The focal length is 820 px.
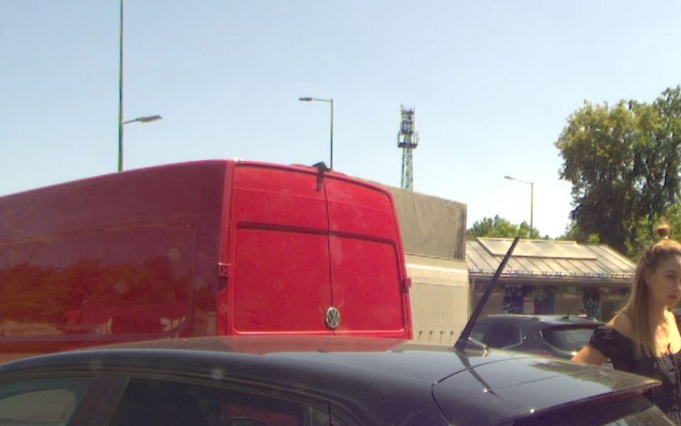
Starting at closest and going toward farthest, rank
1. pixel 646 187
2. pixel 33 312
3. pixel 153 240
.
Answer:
pixel 153 240, pixel 33 312, pixel 646 187

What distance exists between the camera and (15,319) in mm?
6684

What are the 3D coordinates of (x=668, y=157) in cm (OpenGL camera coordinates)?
(2603, 445, -6328)

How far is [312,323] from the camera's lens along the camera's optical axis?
5416 mm

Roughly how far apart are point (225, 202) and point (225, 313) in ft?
2.14

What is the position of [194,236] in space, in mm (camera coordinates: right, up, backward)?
(-881, -151, -5266)

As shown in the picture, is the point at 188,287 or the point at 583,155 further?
the point at 583,155

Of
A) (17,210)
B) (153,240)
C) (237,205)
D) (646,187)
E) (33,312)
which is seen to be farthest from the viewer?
(646,187)

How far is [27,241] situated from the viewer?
6.71 metres

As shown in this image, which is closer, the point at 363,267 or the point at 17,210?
the point at 363,267

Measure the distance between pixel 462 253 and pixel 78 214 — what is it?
181 inches

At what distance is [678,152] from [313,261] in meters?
61.5

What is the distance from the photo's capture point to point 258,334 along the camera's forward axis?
5135mm

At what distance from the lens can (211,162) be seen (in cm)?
534

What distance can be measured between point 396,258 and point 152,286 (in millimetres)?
1748

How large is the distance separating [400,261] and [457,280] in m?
3.22

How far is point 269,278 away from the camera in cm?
527

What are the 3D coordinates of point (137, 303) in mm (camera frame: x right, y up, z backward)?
(-1298, -577, -5550)

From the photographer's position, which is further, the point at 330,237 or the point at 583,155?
the point at 583,155

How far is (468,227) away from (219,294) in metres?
5.04

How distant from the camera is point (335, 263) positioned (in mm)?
5663

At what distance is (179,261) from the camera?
5.34m

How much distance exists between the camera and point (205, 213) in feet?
17.2
